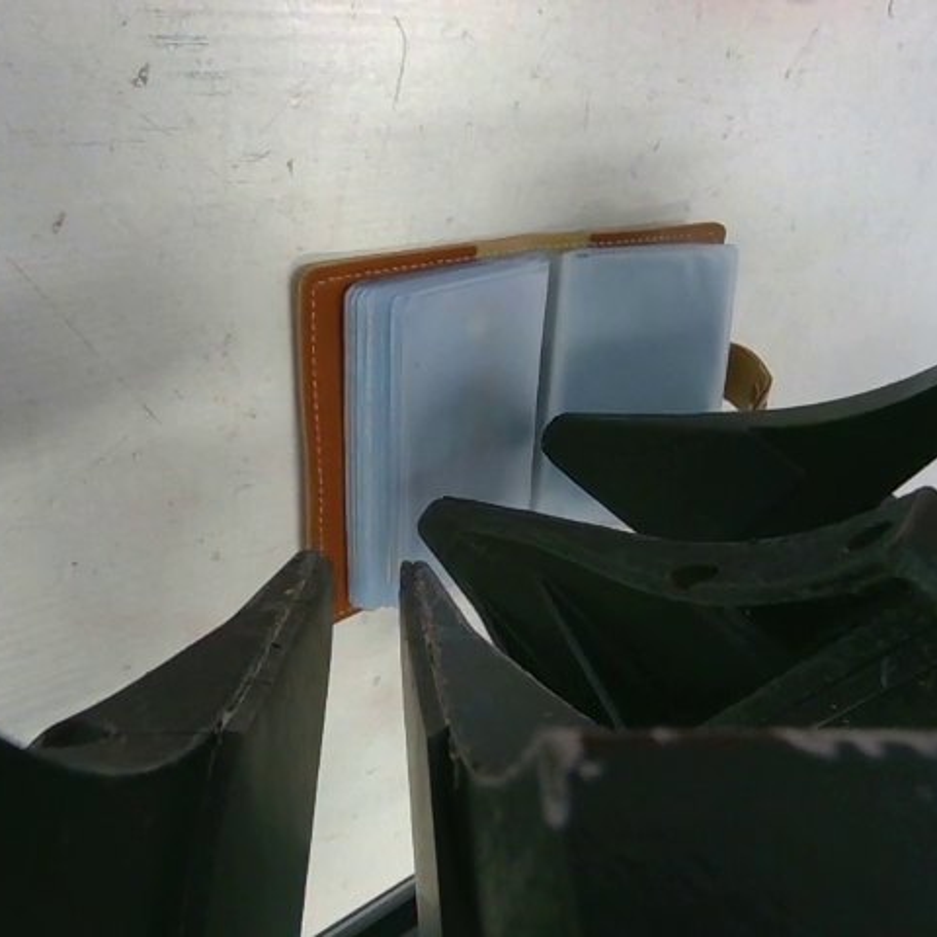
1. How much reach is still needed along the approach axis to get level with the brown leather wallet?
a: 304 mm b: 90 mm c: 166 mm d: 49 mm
b
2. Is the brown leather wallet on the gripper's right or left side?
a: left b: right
a
